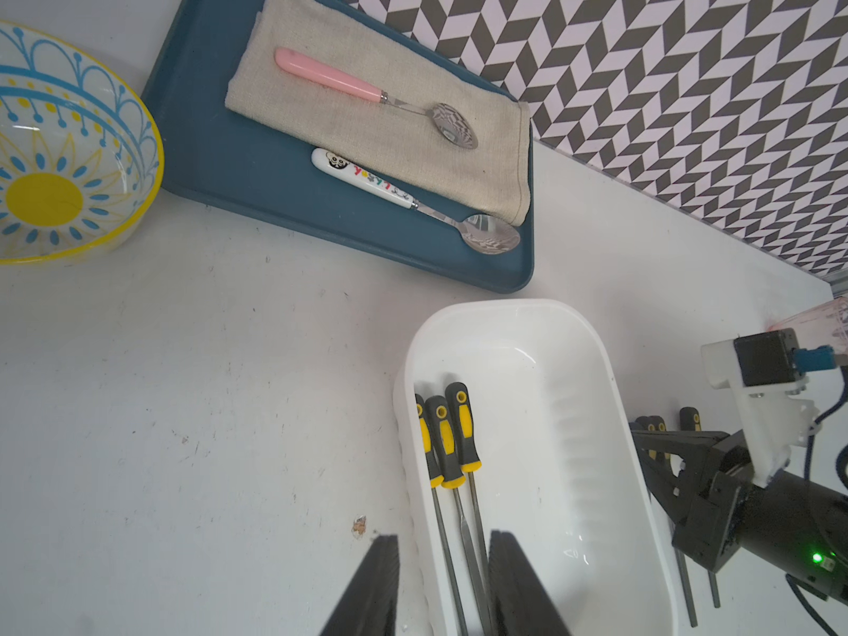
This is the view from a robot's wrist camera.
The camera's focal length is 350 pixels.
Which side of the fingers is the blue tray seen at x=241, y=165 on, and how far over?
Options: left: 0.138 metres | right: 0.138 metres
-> left: 0.138 metres
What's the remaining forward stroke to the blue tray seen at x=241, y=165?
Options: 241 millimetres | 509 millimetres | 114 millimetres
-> 241 millimetres
